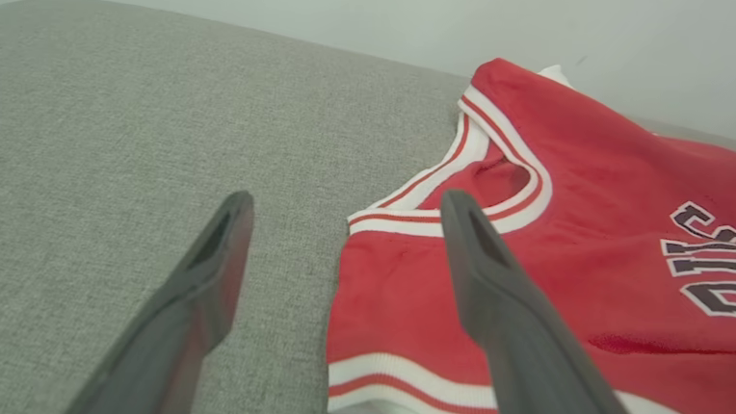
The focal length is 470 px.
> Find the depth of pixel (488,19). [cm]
55.2 cm
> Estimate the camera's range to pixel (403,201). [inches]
9.3 in
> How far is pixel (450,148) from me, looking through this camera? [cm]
29.6 cm
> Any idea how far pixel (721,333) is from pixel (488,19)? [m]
0.472 m
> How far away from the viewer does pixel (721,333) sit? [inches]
6.5 in
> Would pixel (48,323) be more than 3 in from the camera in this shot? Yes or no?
yes
